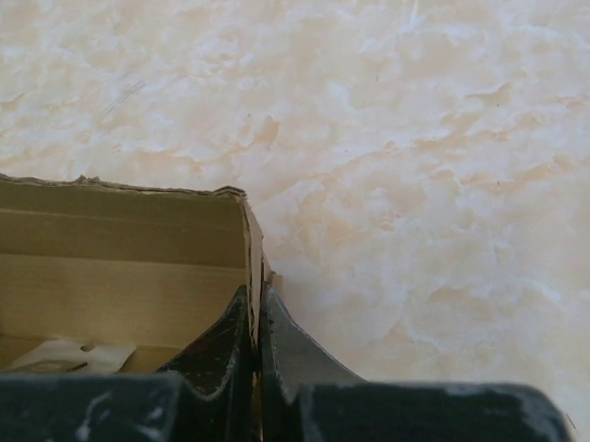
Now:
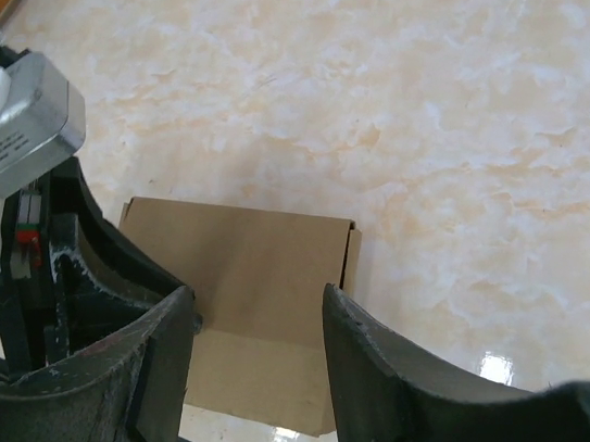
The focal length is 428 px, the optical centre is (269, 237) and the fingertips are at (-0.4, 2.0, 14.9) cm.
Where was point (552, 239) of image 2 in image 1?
[518, 216]
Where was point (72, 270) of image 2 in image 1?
out of view
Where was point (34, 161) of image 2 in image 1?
out of view
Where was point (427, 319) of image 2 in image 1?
[380, 354]
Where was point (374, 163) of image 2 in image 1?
[277, 161]
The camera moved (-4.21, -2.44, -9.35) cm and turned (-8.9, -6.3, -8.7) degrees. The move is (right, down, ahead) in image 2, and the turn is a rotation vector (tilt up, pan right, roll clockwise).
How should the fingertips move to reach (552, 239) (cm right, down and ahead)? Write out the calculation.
In image 1: (518, 216)
Lens distortion: small
Without the rotation = (518, 216) rotated by (8.9, 6.3, 8.7) degrees = (595, 190)
Parallax in y = 190 - 239 = -49 px
Pixels from centre = 190 - 237 = -47 px
Depth = (focal length · move down - pixels from centre · move ahead) / parallax = (428 · (-2.44) - (-47) · (-9.35)) / (-49) = (-1044.32 - 439.45) / (-49) = -1483.77 / (-49) = 30.3 cm
Right of the camera ≈ 20.4 cm
Down from the camera ≈ 0.2 cm
Offset = (right, down, depth) - fingertips = (20.4, 0.2, 30.3) - (-0.4, 2.0, 14.9) = (20.8, -1.8, 15.4) cm
Between the fingers? no
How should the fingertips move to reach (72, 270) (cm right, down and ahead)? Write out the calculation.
In image 1: out of view, so can't triangulate
Depth ≈ 18.4 cm
Right of the camera ≈ -8.6 cm
Down from the camera ≈ 1.5 cm
Offset = (right, down, depth) - fingertips = (-8.6, 1.5, 18.4) - (-0.4, 2.0, 14.9) = (-8.2, -0.5, 3.5) cm
Between the fingers? no
